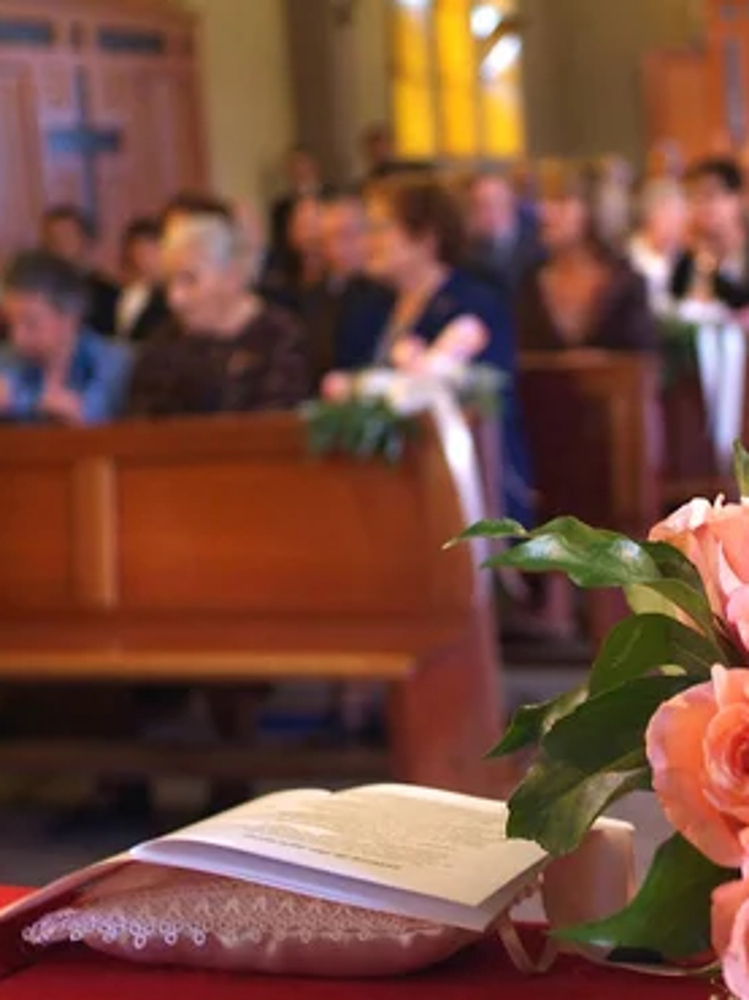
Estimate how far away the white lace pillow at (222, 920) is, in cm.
147.8
